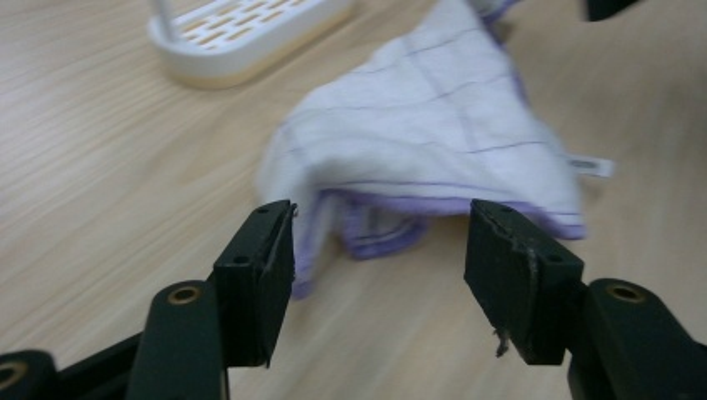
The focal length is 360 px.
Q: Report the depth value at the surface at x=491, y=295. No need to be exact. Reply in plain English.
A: Along the camera's viewing axis, the surface at x=491, y=295 is 8 cm out.
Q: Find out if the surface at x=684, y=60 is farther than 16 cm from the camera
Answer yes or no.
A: yes
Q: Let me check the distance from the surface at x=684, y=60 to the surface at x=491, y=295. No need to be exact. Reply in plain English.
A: The real-world distance between the surface at x=684, y=60 and the surface at x=491, y=295 is approximately 37 cm.
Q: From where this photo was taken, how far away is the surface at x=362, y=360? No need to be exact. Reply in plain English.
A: The range from the camera to the surface at x=362, y=360 is 14 cm.
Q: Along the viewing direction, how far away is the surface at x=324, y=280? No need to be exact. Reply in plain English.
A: The distance between the lens and the surface at x=324, y=280 is 16 cm.
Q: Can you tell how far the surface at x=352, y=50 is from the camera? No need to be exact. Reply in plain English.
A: The surface at x=352, y=50 has a depth from the camera of 26 cm.
